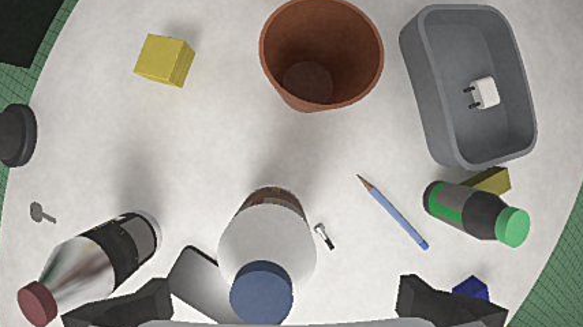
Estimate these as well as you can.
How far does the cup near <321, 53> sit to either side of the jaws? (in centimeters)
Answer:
3.5 centimetres to the right
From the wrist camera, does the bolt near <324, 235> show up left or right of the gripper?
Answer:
Right
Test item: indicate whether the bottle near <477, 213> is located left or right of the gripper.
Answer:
Right
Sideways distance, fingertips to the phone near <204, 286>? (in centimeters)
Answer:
8.9 centimetres to the left
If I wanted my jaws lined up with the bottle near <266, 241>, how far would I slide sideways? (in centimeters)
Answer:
0.9 centimetres to the left
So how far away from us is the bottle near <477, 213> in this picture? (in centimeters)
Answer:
Roughly 19.7 centimetres
